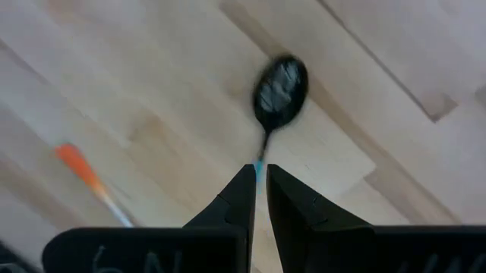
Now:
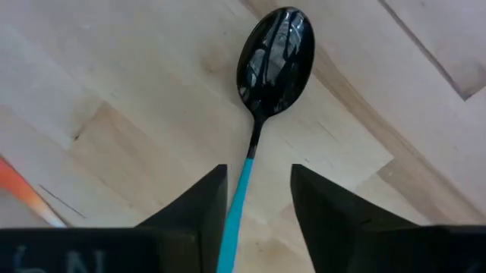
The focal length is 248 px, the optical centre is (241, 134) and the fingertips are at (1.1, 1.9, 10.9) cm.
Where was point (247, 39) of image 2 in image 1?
[259, 73]
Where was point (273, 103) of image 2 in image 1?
[277, 119]
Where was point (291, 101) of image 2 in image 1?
[290, 119]
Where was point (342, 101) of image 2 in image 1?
[334, 121]
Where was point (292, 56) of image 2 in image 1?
[289, 92]
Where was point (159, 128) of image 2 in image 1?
[193, 135]
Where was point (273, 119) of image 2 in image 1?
[278, 131]
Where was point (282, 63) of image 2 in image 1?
[282, 95]
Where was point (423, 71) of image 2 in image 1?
[399, 99]
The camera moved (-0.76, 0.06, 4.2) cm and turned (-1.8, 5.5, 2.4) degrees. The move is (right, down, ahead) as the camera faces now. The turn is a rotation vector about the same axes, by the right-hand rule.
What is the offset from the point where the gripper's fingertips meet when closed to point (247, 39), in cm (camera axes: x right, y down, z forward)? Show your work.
In image 1: (259, 73)
Lens distortion: small
Corrected for the turn = (259, 73) rotated by (1.8, -5.5, -2.4) degrees = (232, 65)
Parallax in y = 65 - 39 = 26 px
Pixels from centre = 65 - 134 = -69 px
Depth = (focal length · move down - pixels from centre · move ahead) / parallax = (248 · 0.06 - (-69) · 4.2) / 26 = (14.88 - (-289.8)) / 26 = 304.68 / 26 = 11.7 cm
Right of the camera = (x - centre x) · depth / focal length = (247 - 241) · 11.7 / 248 = 0.3 cm
Down from the camera = (y - centre y) · depth / focal length = (39 - 134) · 11.7 / 248 = -4.5 cm
From the fingertips = (right, down, depth) - fingertips = (0.3, -4.5, 11.7) - (1.1, 1.9, 10.9) = (-0.8, -6.4, 0.8) cm
Would closing now pinch that exact spot? no
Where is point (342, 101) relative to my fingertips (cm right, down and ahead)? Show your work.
In image 1: (334, 121)
Lens distortion: small
Corrected for the turn = (334, 121) rotated by (1.8, -5.5, -2.4) degrees = (307, 110)
Parallax in x = 307 - 342 = -35 px
Pixels from centre = 307 - 241 = 66 px
Depth = (focal length · move right - pixels from centre · move ahead) / parallax = (248 · (-0.76) - 66 · 4.2) / (-35) = (-188.48 - 277.2) / (-35) = -465.68 / (-35) = 13.3 cm
Right of the camera = (x - centre x) · depth / focal length = (342 - 241) · 13.3 / 248 = 5.4 cm
Down from the camera = (y - centre y) · depth / focal length = (101 - 134) · 13.3 / 248 = -1.8 cm
From the fingertips = (right, down, depth) - fingertips = (5.4, -1.8, 13.3) - (1.1, 1.9, 10.9) = (4.3, -3.7, 2.4) cm
Would closing now pinch that exact spot? no
